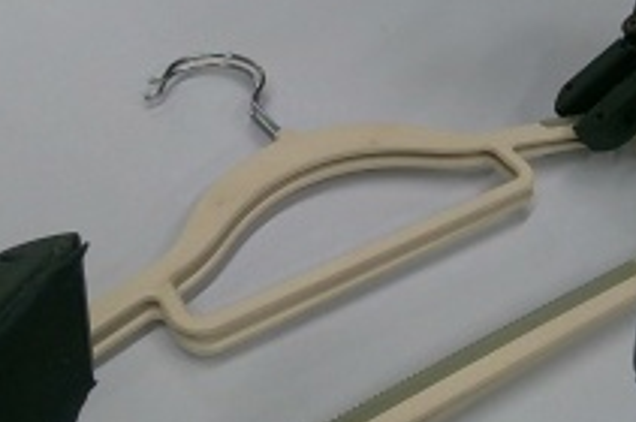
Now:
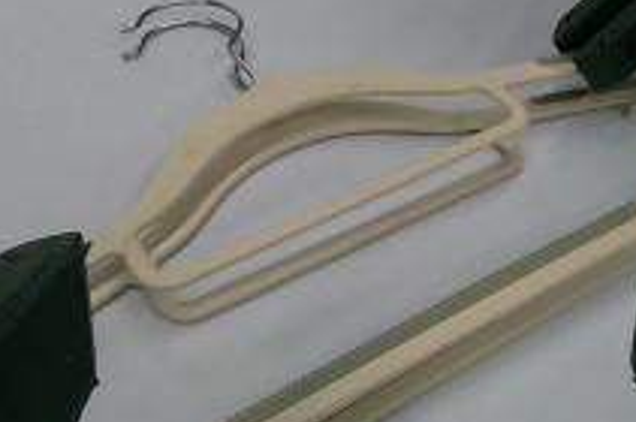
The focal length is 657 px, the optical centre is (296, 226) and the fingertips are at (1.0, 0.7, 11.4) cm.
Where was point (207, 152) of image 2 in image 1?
[236, 203]
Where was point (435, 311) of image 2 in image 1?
[457, 358]
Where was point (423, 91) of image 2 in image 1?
[436, 149]
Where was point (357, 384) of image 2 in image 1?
out of view
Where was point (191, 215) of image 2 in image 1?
[218, 258]
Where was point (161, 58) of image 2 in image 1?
[183, 104]
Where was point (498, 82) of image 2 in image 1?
[507, 142]
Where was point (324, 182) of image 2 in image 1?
[343, 228]
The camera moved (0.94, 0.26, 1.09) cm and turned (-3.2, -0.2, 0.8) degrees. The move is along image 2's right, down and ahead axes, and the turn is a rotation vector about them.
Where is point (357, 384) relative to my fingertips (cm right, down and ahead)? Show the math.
Match in image 1: out of view, so can't triangulate
Estimated depth ≈ 18.3 cm
Right of the camera = (x − centre x) × depth ÷ focal length = (357 − 296) × 18.3 ÷ 657 = 1.7 cm
Down from the camera = (y − centre y) × depth ÷ focal length = (384 − 226) × 18.3 ÷ 657 = 4.4 cm
From the fingertips = (right, down, depth) − fingertips = (1.7, 4.4, 18.3) − (1.0, 0.7, 11.4) = (0.7, 3.7, 6.9) cm
Between the fingers? no
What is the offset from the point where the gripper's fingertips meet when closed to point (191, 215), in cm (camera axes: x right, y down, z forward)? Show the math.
Match in image 1: (218, 258)
Lens distortion: small
With the camera's turn undone = (218, 258) rotated by (3.2, 0.2, -0.8) degrees = (221, 222)
Parallax in x = 221 − 191 = 30 px
Pixels from centre = 221 − 296 = -75 px
Depth = (focal length × move right − pixels from centre × move ahead) ÷ parallax = (657 × 0.94 − (-75) × 1.09) ÷ 30 = (617.58 − (-81.75)) ÷ 30 = 699.33 ÷ 30 = 23.3 cm
Right of the camera = (x − centre x) × depth ÷ focal length = (191 − 296) × 23.3 ÷ 657 = -3.7 cm
Down from the camera = (y − centre y) × depth ÷ focal length = (215 − 226) × 23.3 ÷ 657 = -0.4 cm
From the fingertips = (right, down, depth) − fingertips = (-3.7, -0.4, 23.3) − (1.0, 0.7, 11.4) = (-4.7, -1.1, 11.9) cm
Between the fingers? no
